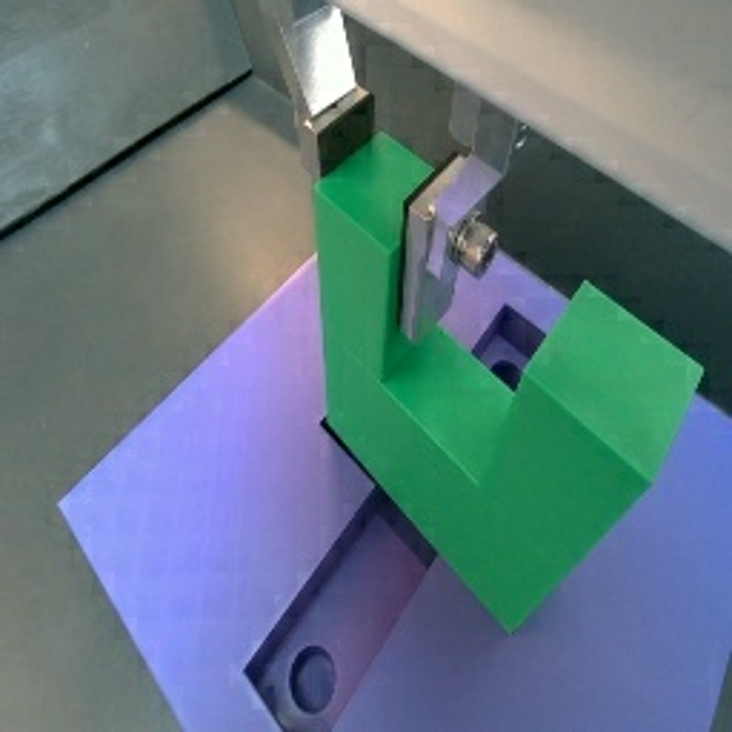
### Which of the two, the spot at [710, 335] or the spot at [527, 518], is further from the camera?
spot at [710, 335]

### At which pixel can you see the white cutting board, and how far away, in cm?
not visible

### Where in the image do you see the board, and how far from the camera (in cm)?
[201, 487], 19.4 cm

### Need depth of the spot at [679, 496] from the camera. (Unit: cm)
19.1

